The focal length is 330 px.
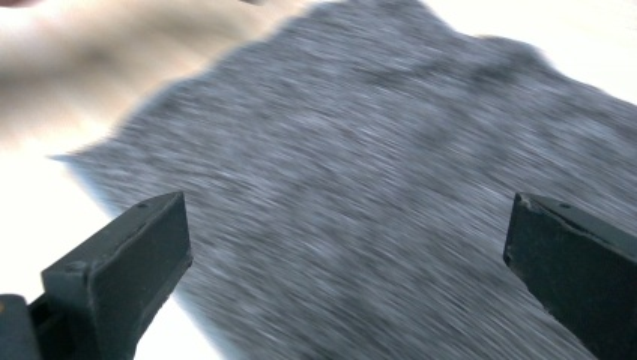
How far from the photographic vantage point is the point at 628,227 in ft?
0.536

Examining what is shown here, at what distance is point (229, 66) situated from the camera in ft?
0.772

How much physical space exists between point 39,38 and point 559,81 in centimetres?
39.0

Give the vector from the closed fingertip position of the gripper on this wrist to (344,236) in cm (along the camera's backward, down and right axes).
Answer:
(-5.3, 2.2, 0.5)

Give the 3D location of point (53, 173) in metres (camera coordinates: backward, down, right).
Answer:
(-0.191, -0.004, -0.156)

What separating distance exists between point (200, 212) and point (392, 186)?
105mm

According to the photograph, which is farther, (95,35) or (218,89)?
(95,35)

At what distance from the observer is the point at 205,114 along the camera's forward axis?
21.1 centimetres

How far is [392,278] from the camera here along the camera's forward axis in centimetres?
15.4

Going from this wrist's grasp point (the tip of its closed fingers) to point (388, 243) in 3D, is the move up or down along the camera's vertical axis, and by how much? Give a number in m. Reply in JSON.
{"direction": "down", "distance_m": 0.025}

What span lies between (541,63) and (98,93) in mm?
310

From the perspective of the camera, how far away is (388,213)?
171 millimetres

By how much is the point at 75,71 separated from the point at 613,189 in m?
0.354

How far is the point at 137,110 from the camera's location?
21.6 centimetres

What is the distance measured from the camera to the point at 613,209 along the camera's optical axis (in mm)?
169

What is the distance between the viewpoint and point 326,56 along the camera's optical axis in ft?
0.779

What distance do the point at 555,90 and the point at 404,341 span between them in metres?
0.190

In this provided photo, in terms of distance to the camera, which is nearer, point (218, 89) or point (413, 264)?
point (413, 264)

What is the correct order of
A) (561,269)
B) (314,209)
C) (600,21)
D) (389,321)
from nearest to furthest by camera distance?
(561,269) → (389,321) → (314,209) → (600,21)

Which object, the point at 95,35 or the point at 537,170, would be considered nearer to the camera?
the point at 537,170

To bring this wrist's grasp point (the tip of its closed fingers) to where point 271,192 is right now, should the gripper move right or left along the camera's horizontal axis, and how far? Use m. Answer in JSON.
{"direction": "left", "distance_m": 0.034}

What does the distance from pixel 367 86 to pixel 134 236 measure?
0.186 meters

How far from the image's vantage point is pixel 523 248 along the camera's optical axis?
8.0cm

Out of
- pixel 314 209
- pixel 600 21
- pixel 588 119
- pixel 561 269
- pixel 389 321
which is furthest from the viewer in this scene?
pixel 600 21

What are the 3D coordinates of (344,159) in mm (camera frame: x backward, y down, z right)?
(-190, -12, 16)

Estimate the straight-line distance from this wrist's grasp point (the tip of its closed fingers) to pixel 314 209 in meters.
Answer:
0.063

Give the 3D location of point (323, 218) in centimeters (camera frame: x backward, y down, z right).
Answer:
(-17.1, 2.0, 0.3)
